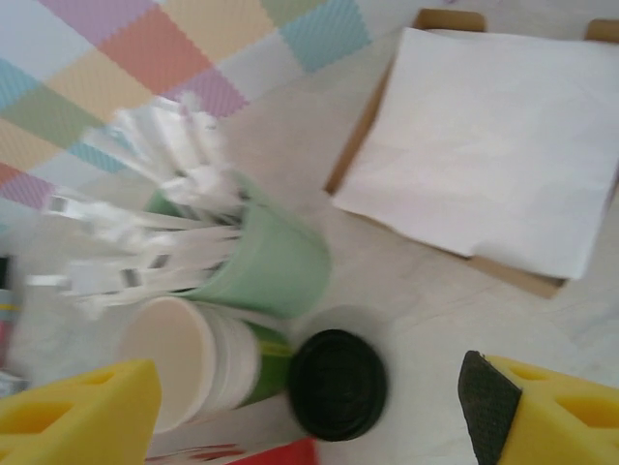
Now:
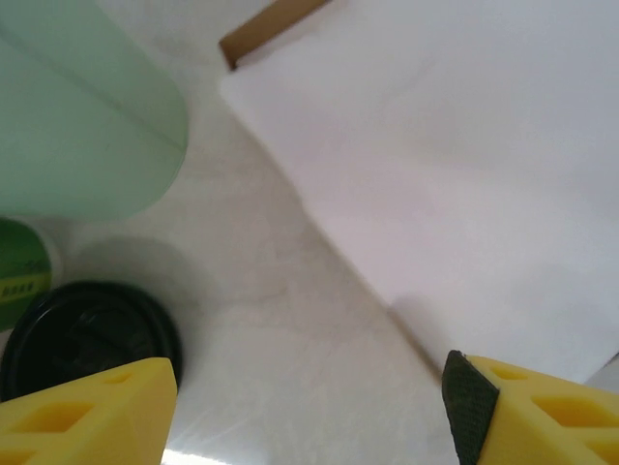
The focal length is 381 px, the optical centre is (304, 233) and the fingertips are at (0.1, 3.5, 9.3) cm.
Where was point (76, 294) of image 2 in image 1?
[314, 342]
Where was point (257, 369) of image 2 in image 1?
[431, 351]
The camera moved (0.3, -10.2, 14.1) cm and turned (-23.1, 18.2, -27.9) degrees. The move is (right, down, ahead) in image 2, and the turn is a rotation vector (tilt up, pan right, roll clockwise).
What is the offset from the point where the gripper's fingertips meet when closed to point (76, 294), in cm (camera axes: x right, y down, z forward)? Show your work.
Match in image 1: (314, 342)
Lens distortion: small
With the camera's turn undone = (314, 342) rotated by (23.1, -18.2, 27.9) degrees = (178, 153)
Disparity in y = 153 - 294 = -141 px
Pixels from centre = 153 - 233 = -80 px
Depth = (focal length * move down - pixels from centre * move ahead) / disparity = (381 * (-10.2) - (-80) * 14.1) / (-141) = (-3886.2 - (-1128)) / (-141) = -2758.2 / (-141) = 19.6 cm
Right of the camera: about -11.9 cm
Down from the camera: about 3.1 cm
Offset = (right, down, depth) - fingertips = (-11.9, 3.1, 19.6) - (0.1, 3.5, 9.3) = (-12.0, -0.4, 10.3) cm
Between the fingers? no
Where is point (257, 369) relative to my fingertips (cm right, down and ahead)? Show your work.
Match in image 1: (431, 351)
Lens distortion: small
With the camera's turn undone = (431, 351) rotated by (23.1, -18.2, 27.9) degrees = (278, 210)
Disparity in y = 210 - 369 = -159 px
Pixels from centre = 210 - 233 = -23 px
Depth = (focal length * move down - pixels from centre * move ahead) / disparity = (381 * (-10.2) - (-23) * 14.1) / (-159) = (-3886.2 - (-324.3)) / (-159) = -3561.9 / (-159) = 22.4 cm
Right of the camera = (x - centre x) * depth / focal length = (257 - 304) * 22.4 / 381 = -2.8 cm
Down from the camera = (y - centre y) * depth / focal length = (369 - 233) * 22.4 / 381 = 8.0 cm
Offset = (right, down, depth) - fingertips = (-2.8, 8.0, 22.4) - (0.1, 3.5, 9.3) = (-2.9, 4.5, 13.1) cm
Between the fingers? no
